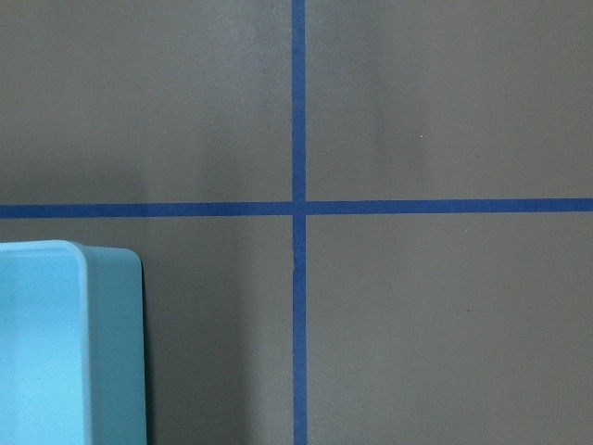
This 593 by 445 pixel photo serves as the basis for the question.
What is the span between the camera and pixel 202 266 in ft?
1.062

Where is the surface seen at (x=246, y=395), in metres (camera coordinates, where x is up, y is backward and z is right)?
(-0.132, -0.323, -0.038)

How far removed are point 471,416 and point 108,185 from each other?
1.069 ft

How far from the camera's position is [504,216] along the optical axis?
1.064 ft

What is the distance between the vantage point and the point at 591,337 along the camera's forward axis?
324 millimetres

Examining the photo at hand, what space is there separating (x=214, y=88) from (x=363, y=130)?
118 millimetres

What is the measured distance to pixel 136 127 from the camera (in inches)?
12.79

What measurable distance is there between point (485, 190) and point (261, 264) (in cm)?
17.9

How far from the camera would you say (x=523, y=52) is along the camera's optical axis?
32.5cm

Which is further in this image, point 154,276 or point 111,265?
point 154,276

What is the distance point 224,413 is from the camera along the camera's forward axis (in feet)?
1.059

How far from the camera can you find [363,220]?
324mm

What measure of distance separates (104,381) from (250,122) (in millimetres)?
199

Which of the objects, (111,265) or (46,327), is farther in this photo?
(46,327)

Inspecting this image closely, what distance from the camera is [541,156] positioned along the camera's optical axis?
32.5 cm

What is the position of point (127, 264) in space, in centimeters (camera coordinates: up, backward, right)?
(-2.9, -28.8, -11.4)

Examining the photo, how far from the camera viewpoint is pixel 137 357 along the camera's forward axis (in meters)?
0.302

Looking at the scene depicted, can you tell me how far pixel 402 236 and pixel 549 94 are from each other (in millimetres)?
157

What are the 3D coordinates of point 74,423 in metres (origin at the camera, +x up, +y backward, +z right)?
(-0.150, -0.317, -0.165)

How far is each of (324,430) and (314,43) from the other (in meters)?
0.294
